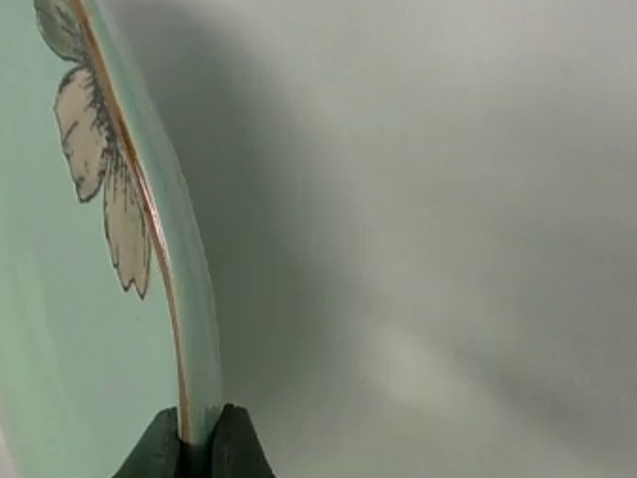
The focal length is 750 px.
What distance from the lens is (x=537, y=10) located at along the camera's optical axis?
14.2cm

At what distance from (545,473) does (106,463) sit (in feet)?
0.359

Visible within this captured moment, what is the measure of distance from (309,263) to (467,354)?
48 mm

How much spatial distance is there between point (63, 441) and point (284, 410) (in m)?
0.066

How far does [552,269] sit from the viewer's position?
144mm

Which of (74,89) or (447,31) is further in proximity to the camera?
(74,89)

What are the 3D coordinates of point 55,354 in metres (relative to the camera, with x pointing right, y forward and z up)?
(-0.075, 0.204, -0.032)

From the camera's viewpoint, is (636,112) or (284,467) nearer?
(636,112)

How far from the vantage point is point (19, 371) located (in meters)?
0.217

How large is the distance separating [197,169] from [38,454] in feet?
0.324

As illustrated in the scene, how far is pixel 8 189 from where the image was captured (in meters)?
0.211

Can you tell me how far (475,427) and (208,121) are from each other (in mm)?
107

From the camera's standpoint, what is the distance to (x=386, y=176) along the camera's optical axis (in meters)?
0.168

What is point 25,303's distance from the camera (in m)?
0.213

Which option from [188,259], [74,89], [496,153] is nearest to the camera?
[188,259]

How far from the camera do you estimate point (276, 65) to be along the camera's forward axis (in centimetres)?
18.7

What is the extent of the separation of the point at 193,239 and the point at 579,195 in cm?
6.9

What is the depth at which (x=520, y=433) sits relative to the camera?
15.2 centimetres

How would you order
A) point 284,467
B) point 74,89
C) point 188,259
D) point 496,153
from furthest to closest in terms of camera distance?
point 284,467
point 74,89
point 496,153
point 188,259

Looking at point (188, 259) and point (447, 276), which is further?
point (447, 276)

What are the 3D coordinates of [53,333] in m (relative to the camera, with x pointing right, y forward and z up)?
(-0.075, 0.204, -0.026)

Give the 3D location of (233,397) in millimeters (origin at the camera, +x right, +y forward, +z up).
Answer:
(-25, 213, -46)

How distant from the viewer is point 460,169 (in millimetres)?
156
